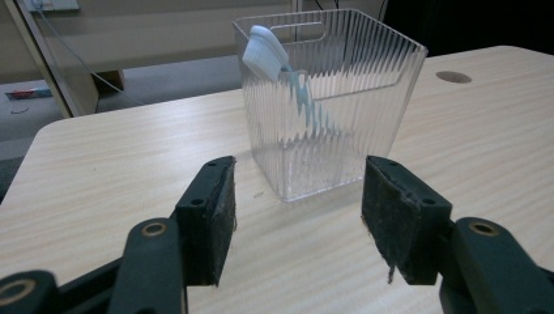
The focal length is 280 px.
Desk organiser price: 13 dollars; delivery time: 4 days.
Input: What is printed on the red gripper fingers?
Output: The gripper fingers are black, not red.
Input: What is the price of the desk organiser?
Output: 13 dollars
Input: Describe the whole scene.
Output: A see-through ribbed container stands on a table with a light wood-grain top, and a pale blue item with a handle leans inside it. Two dark gripper jaws reach in from the bottom of the view. Behind the table are a pale partition and a grey floor.
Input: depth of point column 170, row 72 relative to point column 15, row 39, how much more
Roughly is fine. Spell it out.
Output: one hundred eighteen centimetres
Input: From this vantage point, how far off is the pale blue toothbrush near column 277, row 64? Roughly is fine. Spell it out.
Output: fourteen centimetres
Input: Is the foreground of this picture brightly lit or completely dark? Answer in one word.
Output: Bright
